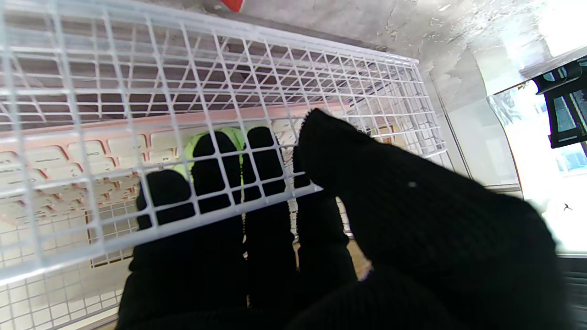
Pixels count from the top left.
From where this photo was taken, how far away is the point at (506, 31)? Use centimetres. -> 25 cm.
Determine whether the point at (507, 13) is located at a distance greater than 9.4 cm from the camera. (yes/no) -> Yes.
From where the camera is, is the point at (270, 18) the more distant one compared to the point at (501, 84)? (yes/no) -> No.
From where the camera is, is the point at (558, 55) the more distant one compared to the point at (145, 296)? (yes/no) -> Yes.
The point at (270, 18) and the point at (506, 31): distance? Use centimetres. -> 26 cm.
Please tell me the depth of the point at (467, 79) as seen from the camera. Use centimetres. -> 37 cm.
